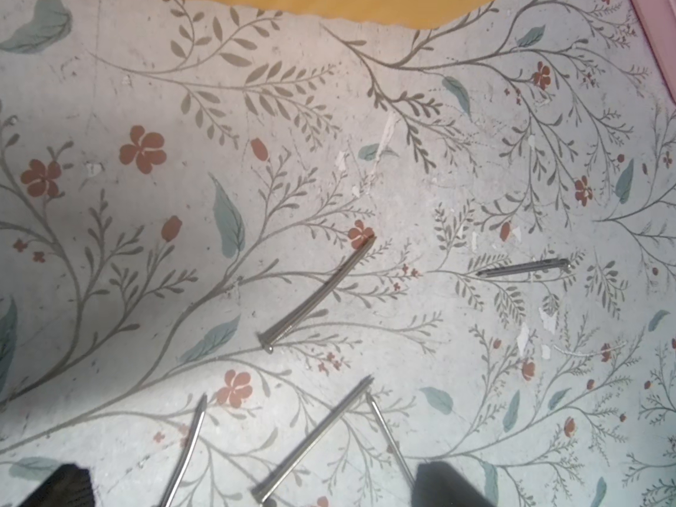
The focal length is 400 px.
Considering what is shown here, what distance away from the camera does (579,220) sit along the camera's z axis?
0.968 ft

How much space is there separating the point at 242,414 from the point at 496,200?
17.8 centimetres

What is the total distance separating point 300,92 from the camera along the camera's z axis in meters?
0.175

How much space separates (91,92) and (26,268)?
6.1cm

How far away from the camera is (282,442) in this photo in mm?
169

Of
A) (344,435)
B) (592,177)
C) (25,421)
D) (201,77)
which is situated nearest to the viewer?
(25,421)

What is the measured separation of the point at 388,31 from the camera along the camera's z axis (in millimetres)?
204

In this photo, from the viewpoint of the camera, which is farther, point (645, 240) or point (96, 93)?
point (645, 240)

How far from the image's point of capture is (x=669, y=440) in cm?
36.1

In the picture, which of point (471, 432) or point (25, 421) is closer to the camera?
point (25, 421)

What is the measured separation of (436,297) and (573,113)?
156mm

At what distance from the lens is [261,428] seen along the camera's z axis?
6.42 inches

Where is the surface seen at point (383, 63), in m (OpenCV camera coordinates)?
(0.019, -0.085, 0.201)

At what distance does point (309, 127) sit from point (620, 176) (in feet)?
0.803

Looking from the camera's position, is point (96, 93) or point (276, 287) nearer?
point (96, 93)

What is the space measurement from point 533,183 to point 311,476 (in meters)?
0.201

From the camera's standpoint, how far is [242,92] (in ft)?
0.520

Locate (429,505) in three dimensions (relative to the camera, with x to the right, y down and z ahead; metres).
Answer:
(0.019, 0.053, 0.094)

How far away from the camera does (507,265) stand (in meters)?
0.254

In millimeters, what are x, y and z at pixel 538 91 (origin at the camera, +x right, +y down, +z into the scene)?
(114, -90, 270)

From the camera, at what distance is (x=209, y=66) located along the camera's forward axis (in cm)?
15.0

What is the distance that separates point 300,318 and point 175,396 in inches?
2.34

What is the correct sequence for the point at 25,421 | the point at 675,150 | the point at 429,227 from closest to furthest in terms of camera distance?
the point at 25,421
the point at 429,227
the point at 675,150
